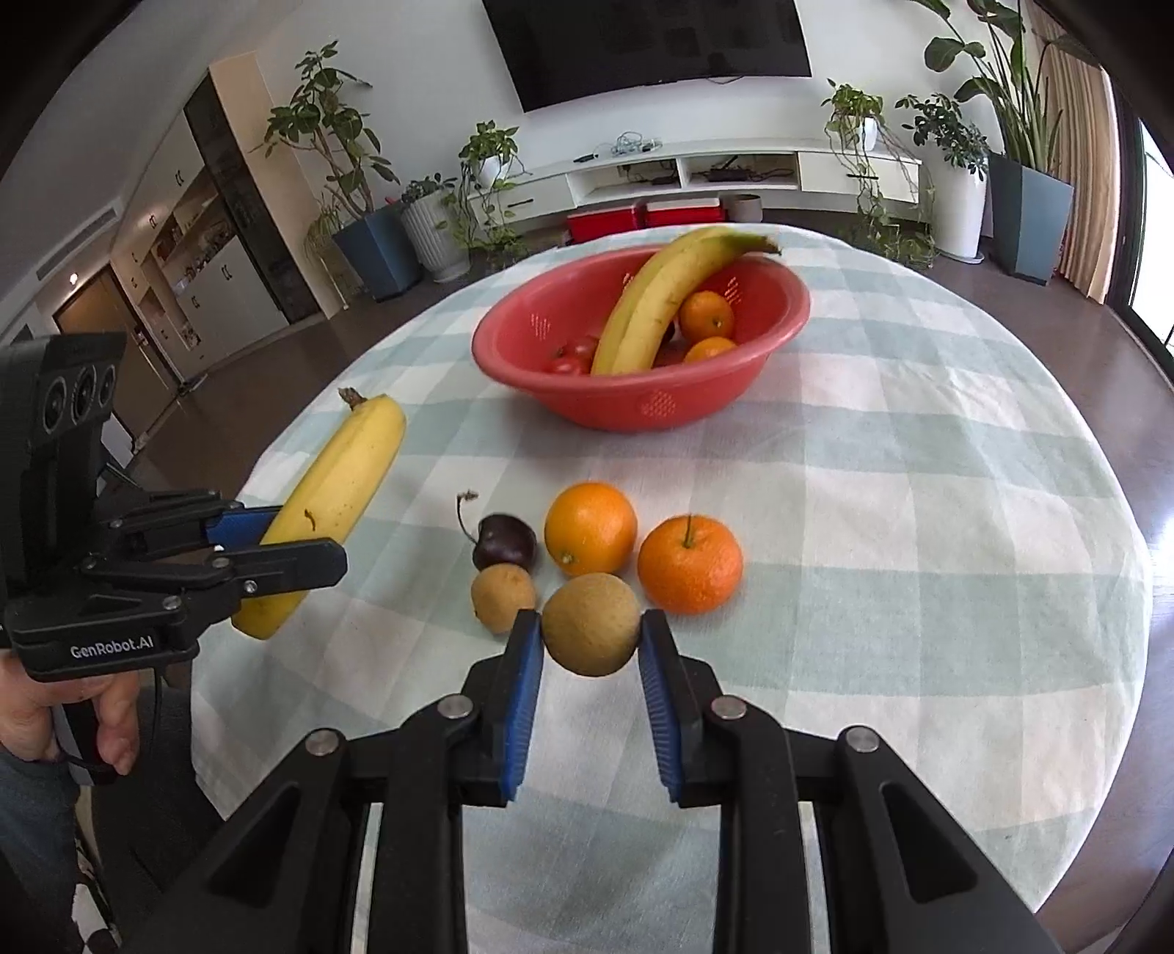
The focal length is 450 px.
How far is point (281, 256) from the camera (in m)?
2.178
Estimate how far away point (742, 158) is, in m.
1.488
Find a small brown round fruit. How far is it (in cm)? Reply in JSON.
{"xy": [591, 635], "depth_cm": 10.8}
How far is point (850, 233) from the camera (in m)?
1.419
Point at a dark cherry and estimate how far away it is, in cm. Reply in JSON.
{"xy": [503, 541], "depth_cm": 19.3}
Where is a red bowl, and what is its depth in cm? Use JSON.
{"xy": [646, 412], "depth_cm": 21.3}
